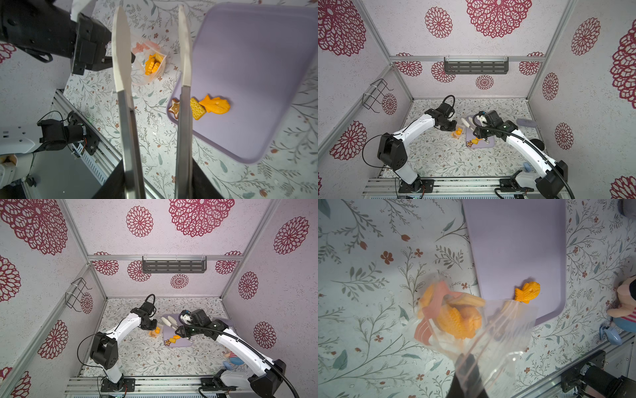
<question>Is the gap between the fingertips and the fish at (215, 105) smaller than 300 mm? Answer in JSON.</question>
<answer>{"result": true}</answer>
<question>What is the depth gap between the gripper fingertips and the lavender tray at (249, 60), along the approach direction only? Measure in millimeters. Answer in JSON.</question>
<answer>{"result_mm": 199}</answer>
<question>Estimate how far the brown star at (174, 108) sits to the left or right of the gripper tips. Measure in millimeters. Answer in JSON. Positive means right.</question>
<answer>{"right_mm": 42}</answer>
<question>Is the square cracker at (197, 109) leftward or rightward of the gripper? Answer in JSON.</question>
<answer>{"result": "right"}</answer>
<question>What lateral correction lines the TCP up with the lavender tray at (249, 60)? Measure in millimeters. Answer in JSON. Use signs: + is right.</question>
<answer>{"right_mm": 207}</answer>
<question>How much reach is still needed along the approach axis to get level with the brown star at (174, 108)? Measure in millimeters. Answer in JSON.</question>
<answer>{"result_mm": 190}</answer>
<question>would 90 mm of forward travel leave the gripper short of the square cracker at (197, 109)
Answer in JSON.</question>
<answer>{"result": true}</answer>
